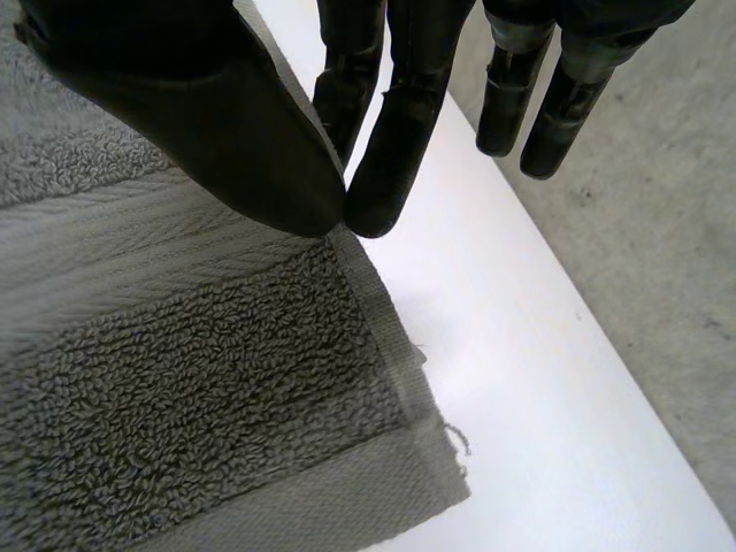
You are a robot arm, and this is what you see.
Depth estimate for the spot at 645,422, please. Give it in mm. A rough figure will do. Digits only.
=> 520
What's the camera's distance to the spot at 637,219, in mm? A rough figure will do. Digits only.
=> 537
Has the spot at 660,136 got more than 900 mm of space between it and the camera?
=> No
Let me know the depth of the spot at 657,304. Give it in mm. A rough figure will do. Digits only.
=> 532
Find the distance between the spot at 520,266 and the camera. Give it in mm. A rough figure will do. Digits only.
=> 539
please estimate depth for the spot at 630,137
Give it in mm. A rough figure will do. Digits only.
=> 533
Could you estimate how far the spot at 650,284 is from the camera, in mm? A rough figure will do. Digits only.
=> 535
